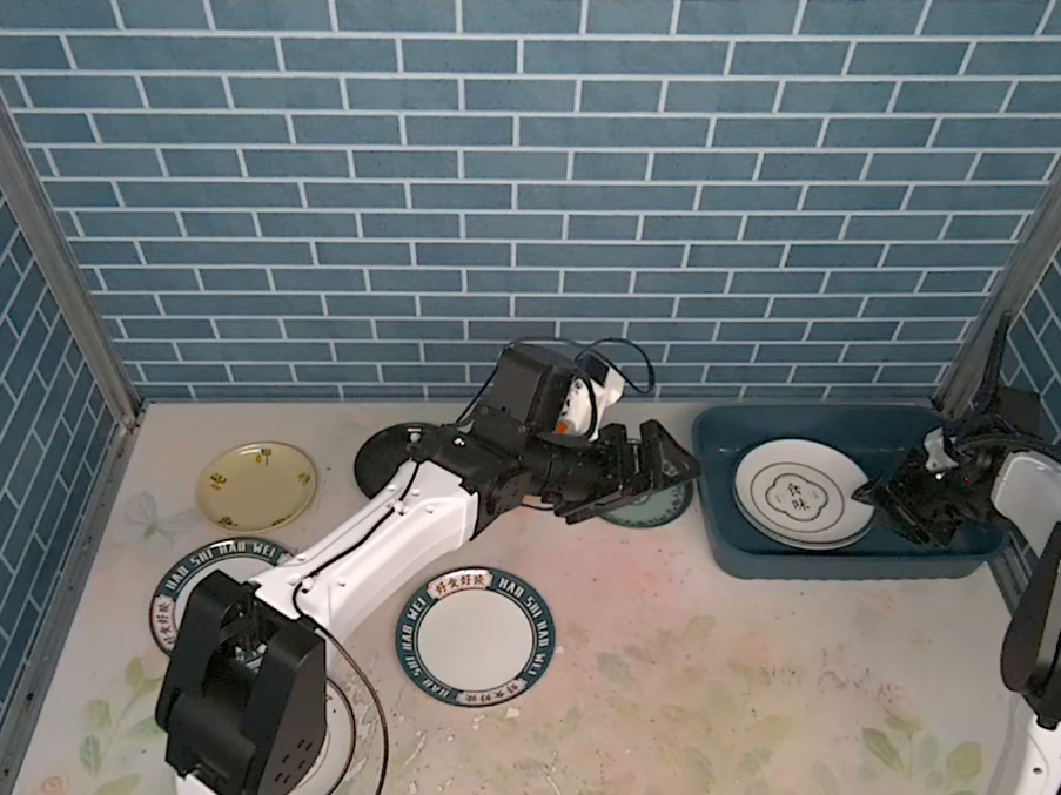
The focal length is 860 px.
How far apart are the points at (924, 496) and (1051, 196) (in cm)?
40.9
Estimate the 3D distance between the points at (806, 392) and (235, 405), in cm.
84.9
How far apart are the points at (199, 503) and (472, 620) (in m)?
0.40
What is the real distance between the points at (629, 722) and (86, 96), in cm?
90.2
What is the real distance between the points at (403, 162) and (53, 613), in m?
0.70
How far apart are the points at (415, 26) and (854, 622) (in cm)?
82.2
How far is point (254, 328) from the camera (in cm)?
118.5
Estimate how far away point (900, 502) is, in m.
0.95
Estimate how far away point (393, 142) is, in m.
0.98
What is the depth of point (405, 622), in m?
1.00
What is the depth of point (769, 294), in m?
1.15
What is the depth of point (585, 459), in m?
0.77
